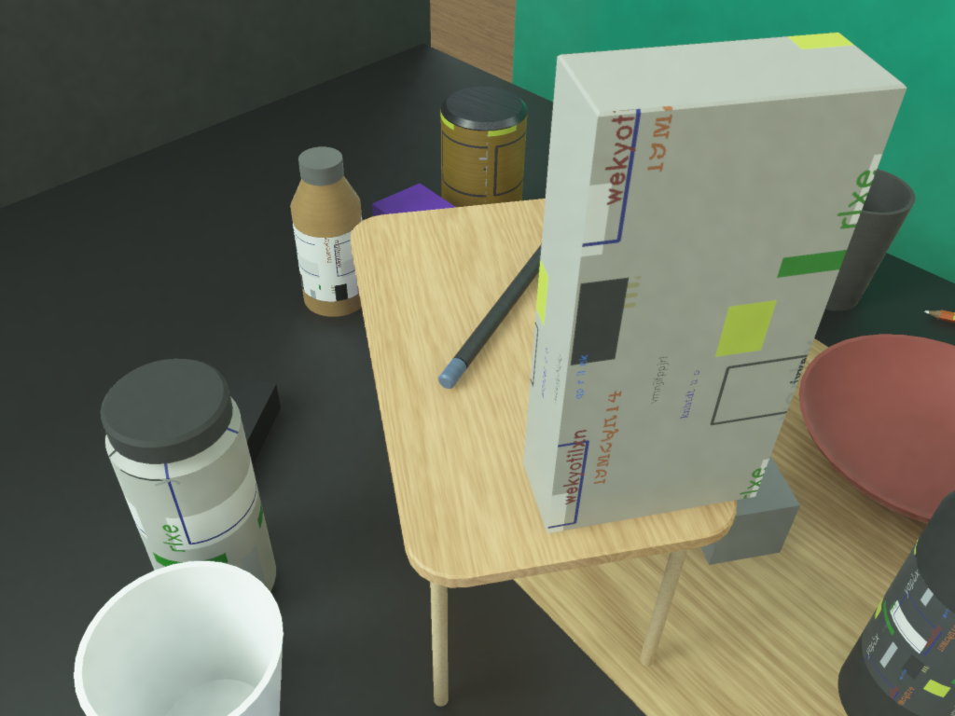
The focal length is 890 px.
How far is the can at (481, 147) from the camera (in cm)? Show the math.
Physical size ≈ 6.3 cm
Opposite edges: (441, 147), (524, 147)
Size in pixels = 524 - 441 = 83 px
Distance = focal length × physical size / size in pixels = 890 × 6.3 / 83 = 67.6 cm
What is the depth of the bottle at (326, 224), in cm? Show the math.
Physical size ≈ 12.7 cm
Opposite edges: (326, 147), (326, 315)
Size in pixels = 315 - 147 = 168 px
Distance = focal length × physical size / size in pixels = 890 × 12.7 / 168 = 67.3 cm
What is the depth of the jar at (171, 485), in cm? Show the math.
Physical size ≈ 5.8 cm
Opposite edges: (125, 497), (252, 467)
Size in pixels = √((252 - 125)² + (497 - 467)²) = 130 px
Distance = focal length × physical size / size in pixels = 890 × 5.8 / 130 = 39.7 cm
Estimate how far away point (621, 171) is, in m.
0.24
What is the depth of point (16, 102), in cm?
73.9
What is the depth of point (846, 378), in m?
0.61
